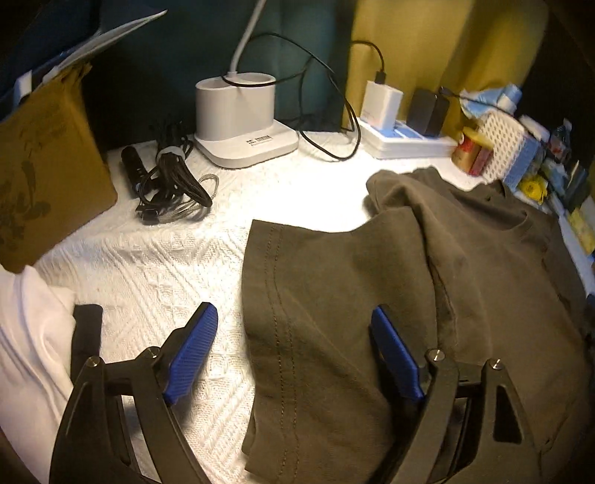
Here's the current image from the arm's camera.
Operator: In terms of distance to the camera, which is greater: the white textured cover seen at x=156, y=268 or the power strip seen at x=405, y=138?
Robot: The power strip
Operator: From where this photo was taken, how far away is the dark olive-brown T-shirt seen at x=428, y=298? I need it in centimeters.
Robot: ~10.8 cm
Operator: What distance separates the surface at x=235, y=171 from the camera? I need it in centimeters.
Robot: ~19.7 cm
